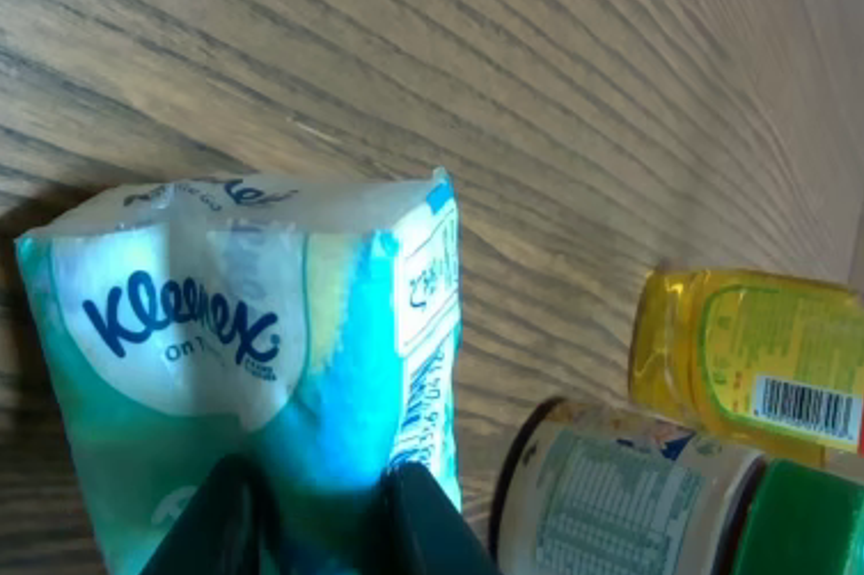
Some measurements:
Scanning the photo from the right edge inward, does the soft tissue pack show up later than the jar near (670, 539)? yes
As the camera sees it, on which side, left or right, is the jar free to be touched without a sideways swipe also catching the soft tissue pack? right
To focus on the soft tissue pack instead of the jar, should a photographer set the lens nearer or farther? nearer
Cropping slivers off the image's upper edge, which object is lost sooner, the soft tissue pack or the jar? the soft tissue pack
